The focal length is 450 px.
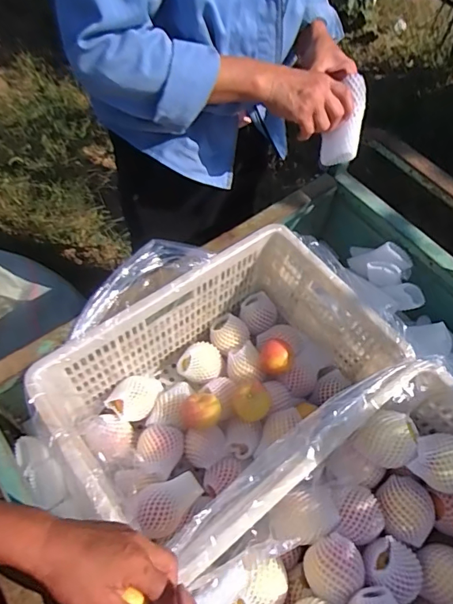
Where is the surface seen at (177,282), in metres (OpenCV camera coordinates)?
(-0.084, -0.034, 0.772)

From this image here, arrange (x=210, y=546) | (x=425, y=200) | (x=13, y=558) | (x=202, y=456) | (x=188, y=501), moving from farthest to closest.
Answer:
1. (x=425, y=200)
2. (x=202, y=456)
3. (x=188, y=501)
4. (x=210, y=546)
5. (x=13, y=558)

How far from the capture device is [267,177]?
1.904m

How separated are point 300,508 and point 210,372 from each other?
1.031ft

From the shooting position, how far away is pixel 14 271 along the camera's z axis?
125.5 cm

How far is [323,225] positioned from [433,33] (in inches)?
55.67

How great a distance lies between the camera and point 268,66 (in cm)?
63.9

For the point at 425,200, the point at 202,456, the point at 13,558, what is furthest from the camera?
the point at 425,200

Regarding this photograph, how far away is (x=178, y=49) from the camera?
59.9 cm

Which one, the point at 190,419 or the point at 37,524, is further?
the point at 190,419

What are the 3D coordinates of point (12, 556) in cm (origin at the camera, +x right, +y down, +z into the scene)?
(-17.7, 21.0, 36.9)

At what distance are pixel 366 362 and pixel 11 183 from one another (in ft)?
5.263

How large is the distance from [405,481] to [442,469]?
0.077m

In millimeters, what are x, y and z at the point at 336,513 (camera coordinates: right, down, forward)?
(176, 337, 713)

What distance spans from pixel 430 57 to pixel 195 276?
5.815 ft

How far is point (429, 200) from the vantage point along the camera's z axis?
1.566 meters

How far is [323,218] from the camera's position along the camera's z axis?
1.006 m

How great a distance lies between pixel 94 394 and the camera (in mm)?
850

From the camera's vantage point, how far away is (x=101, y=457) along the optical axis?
0.653m

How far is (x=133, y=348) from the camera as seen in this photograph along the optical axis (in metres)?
0.827

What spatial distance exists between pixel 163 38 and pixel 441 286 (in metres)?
0.652

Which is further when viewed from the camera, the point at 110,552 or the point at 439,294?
the point at 439,294

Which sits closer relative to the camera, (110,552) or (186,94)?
(110,552)
